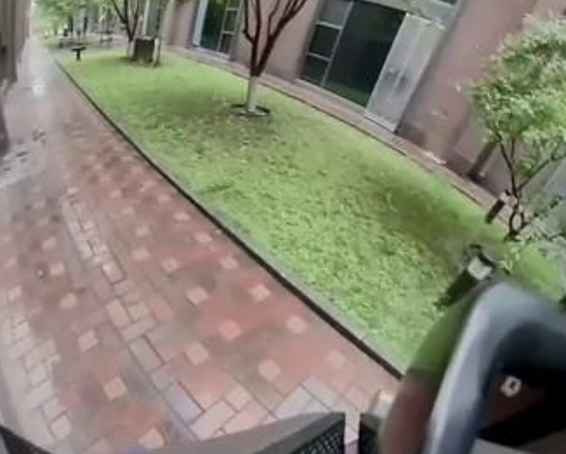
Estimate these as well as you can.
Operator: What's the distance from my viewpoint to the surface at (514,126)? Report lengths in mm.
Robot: 1631 millimeters
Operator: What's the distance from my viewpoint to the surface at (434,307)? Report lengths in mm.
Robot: 1605 millimeters
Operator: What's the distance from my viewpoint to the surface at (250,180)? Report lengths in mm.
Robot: 2525 millimeters
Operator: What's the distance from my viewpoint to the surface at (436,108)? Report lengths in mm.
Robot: 5029 millimeters
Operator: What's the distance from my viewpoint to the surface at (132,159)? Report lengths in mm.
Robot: 2555 millimeters
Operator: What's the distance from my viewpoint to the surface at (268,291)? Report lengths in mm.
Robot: 1558 millimeters
